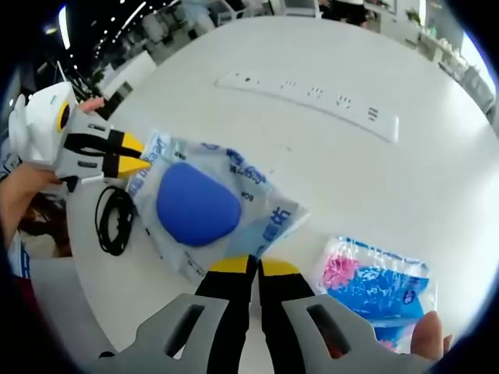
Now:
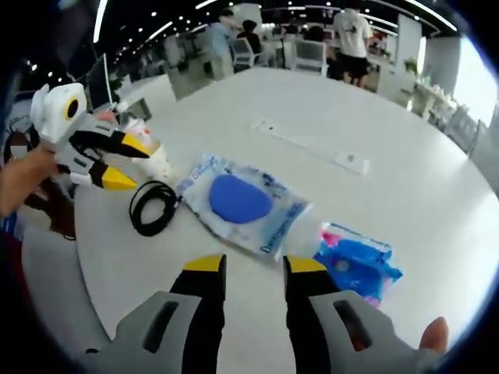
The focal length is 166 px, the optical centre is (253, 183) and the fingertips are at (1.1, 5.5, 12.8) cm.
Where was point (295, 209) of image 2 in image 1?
[279, 223]
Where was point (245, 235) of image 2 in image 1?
[201, 268]
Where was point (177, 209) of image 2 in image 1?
[132, 224]
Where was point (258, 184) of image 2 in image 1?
[220, 172]
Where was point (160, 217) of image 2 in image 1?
[117, 235]
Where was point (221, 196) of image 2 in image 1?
[171, 201]
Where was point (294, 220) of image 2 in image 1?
[276, 244]
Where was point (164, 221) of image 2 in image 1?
[123, 239]
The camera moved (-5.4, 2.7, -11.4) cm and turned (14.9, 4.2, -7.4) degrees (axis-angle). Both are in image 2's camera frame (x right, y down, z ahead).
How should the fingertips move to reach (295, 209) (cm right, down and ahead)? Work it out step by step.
Same point in image 1: (279, 223)
Lens distortion: small
Without the rotation = (279, 223) rotated by (-14.9, -4.2, 7.4) degrees = (260, 275)
Disparity in y = 275 - 209 = 66 px
Pixels from centre = 275 - 183 = 92 px
Depth = (focal length * move down - pixels from centre * move ahead) / disparity = (166 * 2.7 - 92 * (-11.4)) / 66 = (448.2 - (-1048.8)) / 66 = 1497 / 66 = 22.7 cm
Right of the camera: about 6.1 cm
Down from the camera: about 3.7 cm
Offset = (right, down, depth) - fingertips = (6.1, 3.7, 22.7) - (1.1, 5.5, 12.8) = (5.0, -1.8, 9.9) cm
Would closing now pinch that exact spot? no
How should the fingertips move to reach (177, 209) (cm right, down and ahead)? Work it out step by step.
Same point in image 1: (132, 224)
Lens distortion: too large to triangulate
Depth by eye: about 26.8 cm
Right of the camera: about -13.3 cm
Down from the camera: about 4.6 cm
Offset = (right, down, depth) - fingertips = (-13.3, 4.6, 26.8) - (1.1, 5.5, 12.8) = (-14.4, -0.9, 14.0) cm
Would closing now pinch that exact spot? no
